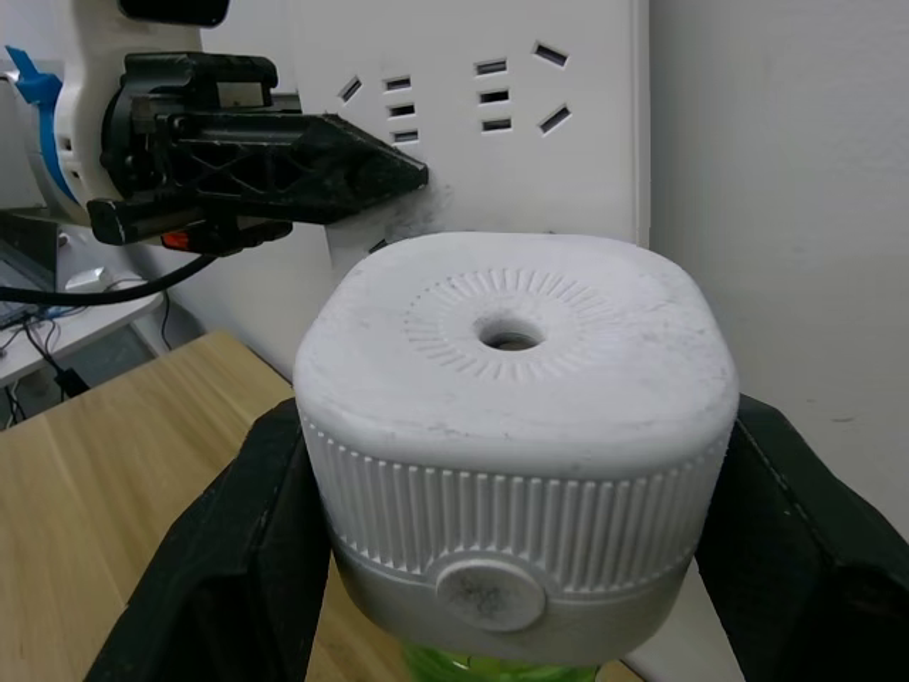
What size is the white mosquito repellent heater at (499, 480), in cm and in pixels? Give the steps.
Physical size ≈ 6.7 cm
Edges: (470, 656), (542, 234)
Size in the image = √((542 - 470)² + (656 - 234)²) = 428 px
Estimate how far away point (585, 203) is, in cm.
13.1
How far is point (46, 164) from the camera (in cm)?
17.3
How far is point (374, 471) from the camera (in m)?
0.062
